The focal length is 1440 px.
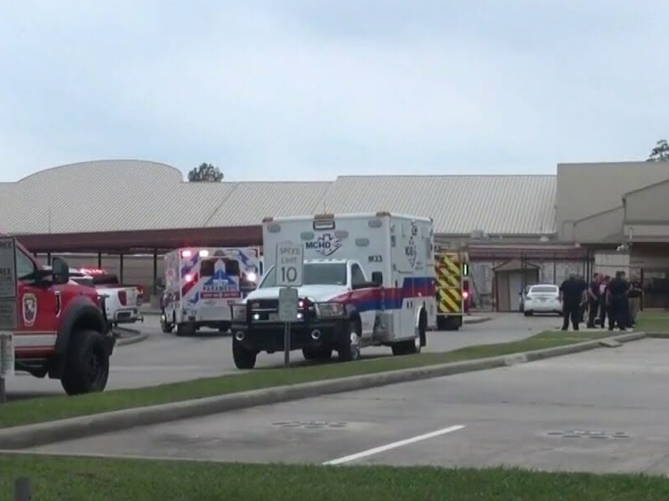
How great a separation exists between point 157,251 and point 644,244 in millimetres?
22570

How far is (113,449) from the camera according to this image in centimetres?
1247

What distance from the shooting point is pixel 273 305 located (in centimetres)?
2456

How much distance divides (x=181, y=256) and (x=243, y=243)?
83.1 feet

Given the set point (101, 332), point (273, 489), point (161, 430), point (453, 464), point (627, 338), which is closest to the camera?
point (273, 489)

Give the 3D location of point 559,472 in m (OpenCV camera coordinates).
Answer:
(1.63, 1.60, 10.46)

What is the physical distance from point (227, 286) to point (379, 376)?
19683 mm

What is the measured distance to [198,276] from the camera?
39116 mm

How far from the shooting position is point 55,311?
56.4 feet

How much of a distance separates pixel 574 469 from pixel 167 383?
8.58m

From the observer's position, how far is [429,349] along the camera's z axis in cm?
3192

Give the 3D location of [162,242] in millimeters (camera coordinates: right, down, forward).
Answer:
(-7411, -355, 61647)

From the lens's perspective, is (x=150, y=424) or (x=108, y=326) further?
(x=108, y=326)

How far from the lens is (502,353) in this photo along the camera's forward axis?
85.5 feet

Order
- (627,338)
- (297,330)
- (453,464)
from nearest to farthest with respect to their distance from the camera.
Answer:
(453,464)
(297,330)
(627,338)

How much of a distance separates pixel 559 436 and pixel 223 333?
90.4 feet

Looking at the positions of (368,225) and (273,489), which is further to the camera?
(368,225)

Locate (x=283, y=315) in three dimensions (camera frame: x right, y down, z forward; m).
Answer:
(-0.76, 0.97, 21.40)

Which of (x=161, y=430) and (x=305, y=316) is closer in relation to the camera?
(x=161, y=430)

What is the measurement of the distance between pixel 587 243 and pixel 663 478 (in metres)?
58.8

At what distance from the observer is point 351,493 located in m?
9.36

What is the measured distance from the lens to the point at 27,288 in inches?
660

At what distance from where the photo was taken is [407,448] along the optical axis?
12769 millimetres
